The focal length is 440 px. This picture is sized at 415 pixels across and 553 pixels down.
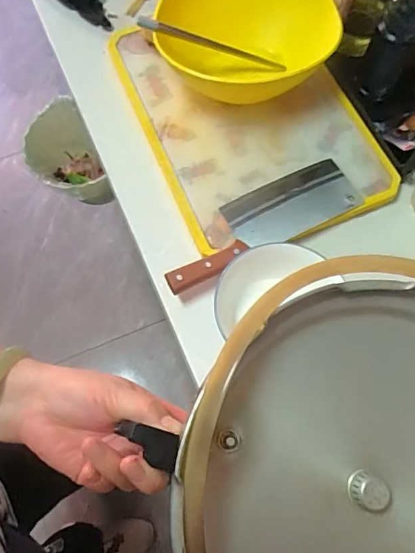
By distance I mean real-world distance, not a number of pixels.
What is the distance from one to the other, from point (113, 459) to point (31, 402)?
0.086 m

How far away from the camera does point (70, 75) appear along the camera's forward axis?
0.782 meters

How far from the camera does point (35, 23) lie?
5.797ft

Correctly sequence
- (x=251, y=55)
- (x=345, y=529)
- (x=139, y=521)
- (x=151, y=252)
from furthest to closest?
1. (x=139, y=521)
2. (x=251, y=55)
3. (x=151, y=252)
4. (x=345, y=529)

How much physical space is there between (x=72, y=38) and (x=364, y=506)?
82.4 centimetres

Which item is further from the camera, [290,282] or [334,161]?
[334,161]

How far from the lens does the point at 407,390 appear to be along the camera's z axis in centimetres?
36.2

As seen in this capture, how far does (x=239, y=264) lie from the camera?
53.5 cm

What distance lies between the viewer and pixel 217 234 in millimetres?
597

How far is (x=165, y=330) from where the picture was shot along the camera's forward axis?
1.343 m

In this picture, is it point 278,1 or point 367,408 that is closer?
point 367,408

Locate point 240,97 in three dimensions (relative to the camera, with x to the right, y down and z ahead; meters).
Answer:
(0.047, -0.263, 0.667)

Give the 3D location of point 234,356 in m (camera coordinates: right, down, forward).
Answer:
(0.018, 0.056, 0.300)

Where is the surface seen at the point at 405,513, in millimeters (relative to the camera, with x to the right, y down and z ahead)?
(159, 192, 355)

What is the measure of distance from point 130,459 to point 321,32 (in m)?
0.635

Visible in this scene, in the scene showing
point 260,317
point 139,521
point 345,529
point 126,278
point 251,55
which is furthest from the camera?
point 126,278

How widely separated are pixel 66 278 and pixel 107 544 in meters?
0.788

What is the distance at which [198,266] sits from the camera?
1.830 ft

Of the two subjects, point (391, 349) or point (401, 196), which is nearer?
point (391, 349)

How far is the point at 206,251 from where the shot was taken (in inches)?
22.85

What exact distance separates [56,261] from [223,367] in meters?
1.266

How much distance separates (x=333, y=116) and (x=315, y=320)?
1.436 feet

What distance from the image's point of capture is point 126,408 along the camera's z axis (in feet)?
0.987
